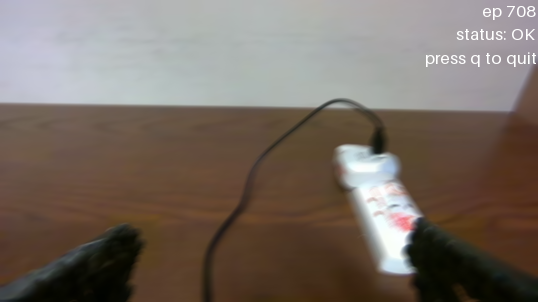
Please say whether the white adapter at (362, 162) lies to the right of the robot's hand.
Yep
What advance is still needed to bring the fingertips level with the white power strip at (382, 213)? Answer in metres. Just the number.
0.166
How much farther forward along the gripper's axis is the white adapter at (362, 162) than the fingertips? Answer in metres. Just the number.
0.224
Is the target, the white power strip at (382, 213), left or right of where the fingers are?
right
